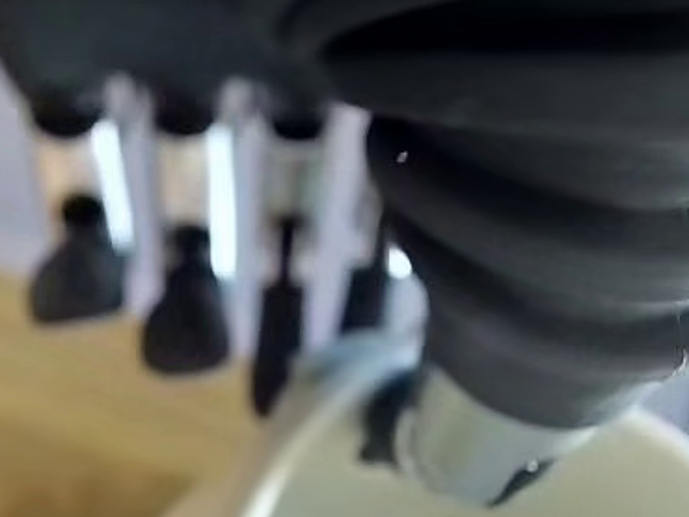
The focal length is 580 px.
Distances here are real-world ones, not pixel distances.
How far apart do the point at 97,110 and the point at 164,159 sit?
2.0 cm

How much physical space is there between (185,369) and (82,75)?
0.082 meters

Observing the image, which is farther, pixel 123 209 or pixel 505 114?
pixel 123 209

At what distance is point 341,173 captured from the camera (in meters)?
0.171

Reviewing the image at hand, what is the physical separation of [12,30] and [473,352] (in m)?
0.081

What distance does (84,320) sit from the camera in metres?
0.142

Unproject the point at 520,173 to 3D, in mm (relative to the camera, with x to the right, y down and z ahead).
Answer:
(20, -9, 72)

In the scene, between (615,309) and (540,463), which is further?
(540,463)

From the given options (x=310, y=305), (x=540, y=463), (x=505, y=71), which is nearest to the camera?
(x=505, y=71)

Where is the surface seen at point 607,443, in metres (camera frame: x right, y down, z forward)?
(0.078, 0.056, 0.179)

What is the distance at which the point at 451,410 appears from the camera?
10.2 cm

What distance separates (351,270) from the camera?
0.181 meters

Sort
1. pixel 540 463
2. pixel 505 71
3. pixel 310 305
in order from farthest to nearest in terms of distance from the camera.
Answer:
pixel 310 305 → pixel 540 463 → pixel 505 71

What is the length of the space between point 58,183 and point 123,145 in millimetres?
21

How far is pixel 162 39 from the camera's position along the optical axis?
8.6 cm

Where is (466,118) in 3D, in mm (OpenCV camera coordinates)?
(12, -14, 66)

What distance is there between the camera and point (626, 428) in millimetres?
171

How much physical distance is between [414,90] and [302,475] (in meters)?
0.122

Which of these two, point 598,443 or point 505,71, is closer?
point 505,71

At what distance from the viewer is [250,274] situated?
0.668 ft

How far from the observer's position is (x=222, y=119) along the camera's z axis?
11.6 centimetres

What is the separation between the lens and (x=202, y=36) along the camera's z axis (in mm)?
85

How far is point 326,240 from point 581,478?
0.365 feet
